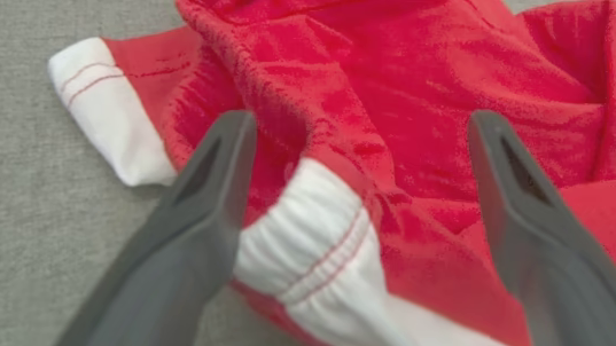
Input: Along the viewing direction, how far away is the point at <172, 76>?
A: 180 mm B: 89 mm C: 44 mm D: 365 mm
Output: A: 180 mm
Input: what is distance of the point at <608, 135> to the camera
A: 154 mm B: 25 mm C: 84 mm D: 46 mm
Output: A: 154 mm
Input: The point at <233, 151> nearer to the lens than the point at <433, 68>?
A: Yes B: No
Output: A: Yes
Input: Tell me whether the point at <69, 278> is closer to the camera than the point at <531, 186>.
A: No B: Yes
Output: A: No
